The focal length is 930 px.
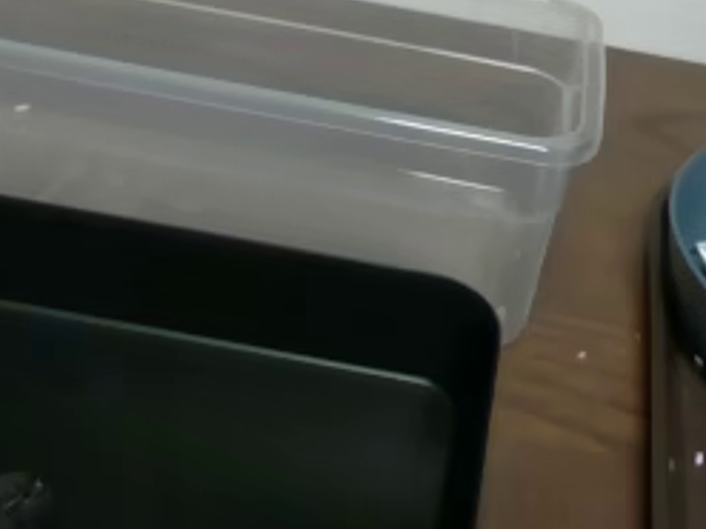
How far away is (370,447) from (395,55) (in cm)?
18.2

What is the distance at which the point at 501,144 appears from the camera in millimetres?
287

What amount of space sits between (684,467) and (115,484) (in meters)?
0.184

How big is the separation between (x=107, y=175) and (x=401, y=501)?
14.9 cm

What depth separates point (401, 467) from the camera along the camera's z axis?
0.307m

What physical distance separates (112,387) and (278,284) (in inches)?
2.51

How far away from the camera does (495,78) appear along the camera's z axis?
406mm

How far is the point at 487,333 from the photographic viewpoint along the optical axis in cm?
30.9

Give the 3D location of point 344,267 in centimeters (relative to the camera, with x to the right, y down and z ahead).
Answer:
(-0.2, 0.1, 31.9)

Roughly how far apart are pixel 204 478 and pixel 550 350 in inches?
5.44

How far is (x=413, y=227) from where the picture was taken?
31.7 centimetres

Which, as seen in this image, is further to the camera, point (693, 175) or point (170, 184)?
point (693, 175)

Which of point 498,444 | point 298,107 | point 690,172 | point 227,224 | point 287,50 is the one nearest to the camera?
point 298,107

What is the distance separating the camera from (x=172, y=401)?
326mm

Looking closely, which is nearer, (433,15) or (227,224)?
(227,224)

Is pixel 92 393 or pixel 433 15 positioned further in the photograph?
pixel 433 15

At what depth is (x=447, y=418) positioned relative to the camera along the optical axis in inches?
12.73

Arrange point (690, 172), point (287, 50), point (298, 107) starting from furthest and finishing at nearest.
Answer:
point (287, 50) > point (690, 172) > point (298, 107)

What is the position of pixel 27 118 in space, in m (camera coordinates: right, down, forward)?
(-0.106, -0.049, 0.323)

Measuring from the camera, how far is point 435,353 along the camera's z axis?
0.326 meters

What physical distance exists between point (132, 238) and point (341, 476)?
0.108m

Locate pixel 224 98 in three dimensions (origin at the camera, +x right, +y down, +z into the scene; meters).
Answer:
(-0.039, -0.052, 0.296)

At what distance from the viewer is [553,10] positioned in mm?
380
